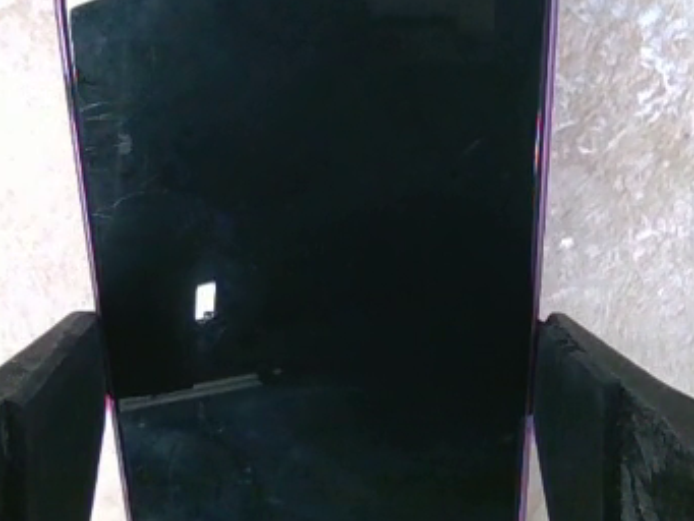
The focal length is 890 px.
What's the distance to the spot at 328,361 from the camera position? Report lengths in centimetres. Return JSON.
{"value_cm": 14.2}

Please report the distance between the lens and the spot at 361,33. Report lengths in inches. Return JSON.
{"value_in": 4.9}

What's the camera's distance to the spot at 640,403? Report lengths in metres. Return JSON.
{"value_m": 0.102}

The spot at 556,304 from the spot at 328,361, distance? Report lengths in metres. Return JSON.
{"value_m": 0.054}

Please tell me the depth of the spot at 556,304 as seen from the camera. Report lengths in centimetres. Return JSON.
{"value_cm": 17.3}

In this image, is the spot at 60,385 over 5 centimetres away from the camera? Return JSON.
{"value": true}

